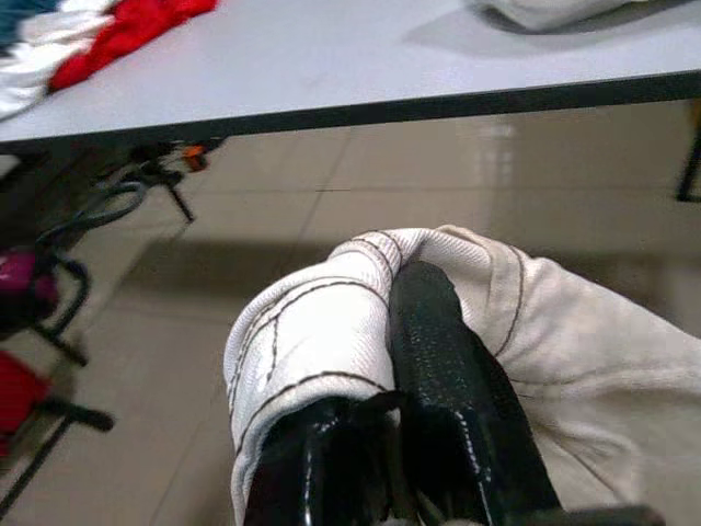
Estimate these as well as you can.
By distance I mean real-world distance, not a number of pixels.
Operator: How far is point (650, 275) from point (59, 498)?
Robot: 126.1cm
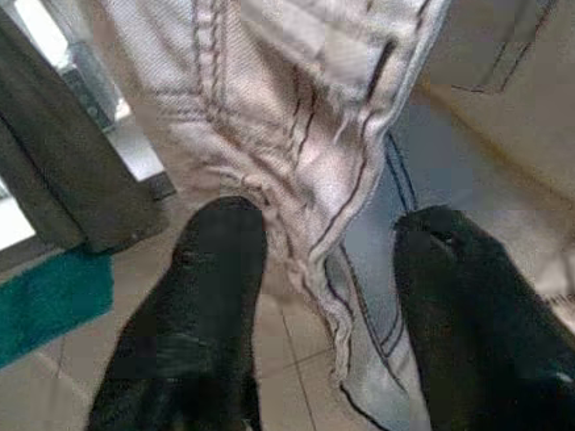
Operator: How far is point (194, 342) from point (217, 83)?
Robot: 11.1cm
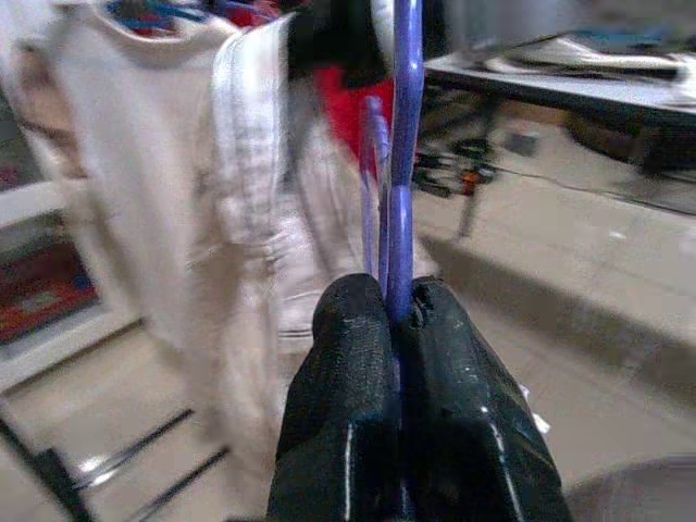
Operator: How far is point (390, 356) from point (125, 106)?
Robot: 63.4cm
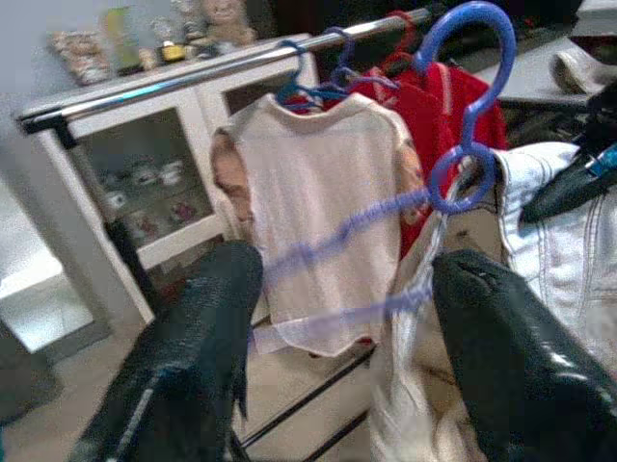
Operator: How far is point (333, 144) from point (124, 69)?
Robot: 75.1cm
